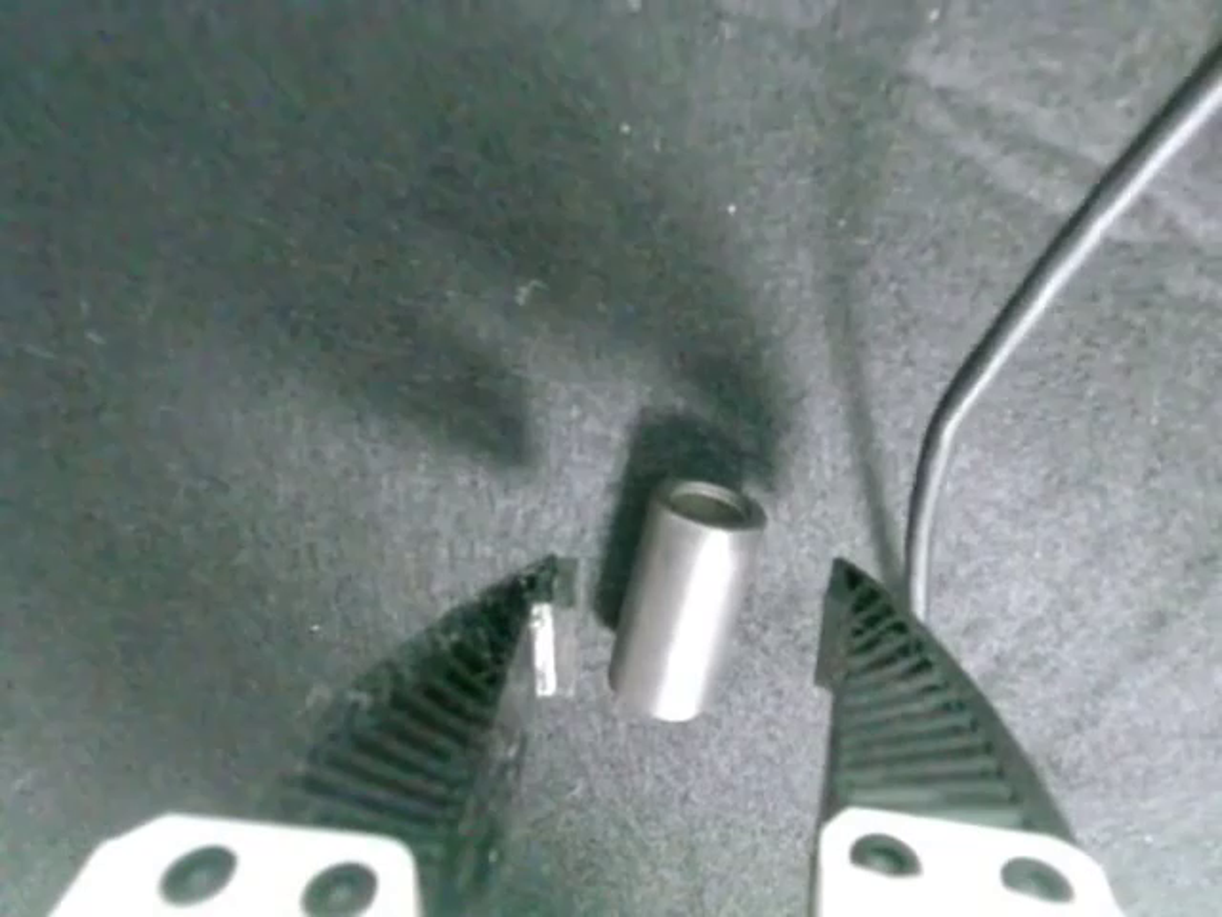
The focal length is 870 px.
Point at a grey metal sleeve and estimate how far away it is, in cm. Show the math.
Location: (686, 602)
Edge pixels: (654, 716), (715, 485)
Size in pixels = sqrt((715 - 654)^2 + (716 - 485)^2) = 239 px
True size: about 4.9 cm
Depth = focal length * true size / size in pixels = 870 * 4.9 / 239 = 17.8 cm
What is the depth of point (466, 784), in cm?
9.0
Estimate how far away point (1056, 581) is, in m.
0.174
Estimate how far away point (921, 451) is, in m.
0.172
